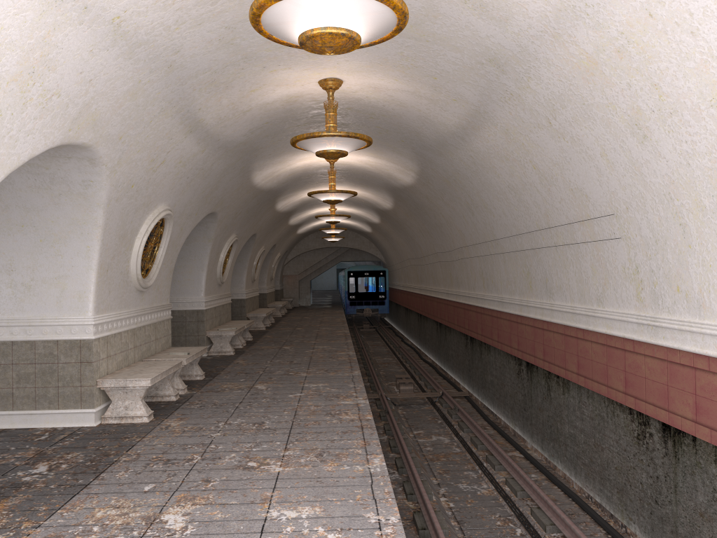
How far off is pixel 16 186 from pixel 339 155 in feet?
11.5

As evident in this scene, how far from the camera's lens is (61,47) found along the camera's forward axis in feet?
14.1

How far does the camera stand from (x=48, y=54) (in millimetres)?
4227

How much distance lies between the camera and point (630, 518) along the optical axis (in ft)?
20.7

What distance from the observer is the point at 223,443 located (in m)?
6.14

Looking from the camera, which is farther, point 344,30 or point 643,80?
point 643,80

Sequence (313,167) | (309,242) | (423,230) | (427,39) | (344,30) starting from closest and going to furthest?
(344,30) → (427,39) → (313,167) → (423,230) → (309,242)

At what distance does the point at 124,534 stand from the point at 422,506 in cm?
370

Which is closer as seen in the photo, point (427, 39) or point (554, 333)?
point (427, 39)

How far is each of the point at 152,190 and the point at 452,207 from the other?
5.98 meters

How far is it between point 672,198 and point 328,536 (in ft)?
11.9

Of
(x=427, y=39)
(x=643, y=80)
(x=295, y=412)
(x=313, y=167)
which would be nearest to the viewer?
(x=643, y=80)

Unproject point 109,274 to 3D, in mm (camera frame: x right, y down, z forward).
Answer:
(-2961, 71, 7385)

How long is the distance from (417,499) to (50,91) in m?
5.49

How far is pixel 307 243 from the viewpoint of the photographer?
104ft

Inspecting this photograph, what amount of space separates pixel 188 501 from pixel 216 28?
3890 mm

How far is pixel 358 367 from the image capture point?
11.0 metres

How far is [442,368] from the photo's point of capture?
16946 millimetres

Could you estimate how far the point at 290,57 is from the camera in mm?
6597

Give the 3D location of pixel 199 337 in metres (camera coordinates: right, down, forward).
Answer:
(-3.33, 1.43, 12.97)

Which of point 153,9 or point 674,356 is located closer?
point 153,9

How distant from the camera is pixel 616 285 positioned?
6.25 metres

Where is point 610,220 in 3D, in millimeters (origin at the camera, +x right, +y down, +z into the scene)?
(2458, -475, 6063)
